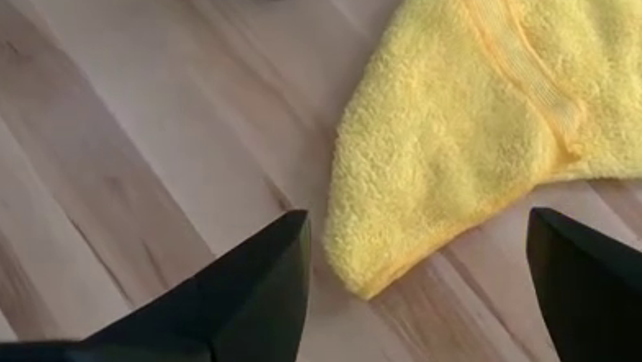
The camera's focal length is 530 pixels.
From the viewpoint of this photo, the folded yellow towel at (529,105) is 272 millimeters away.
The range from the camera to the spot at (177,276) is 263 millimeters.
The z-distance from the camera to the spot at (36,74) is 288 millimeters.
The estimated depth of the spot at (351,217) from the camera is 250 millimeters.
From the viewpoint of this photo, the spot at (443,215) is 259 millimeters away.
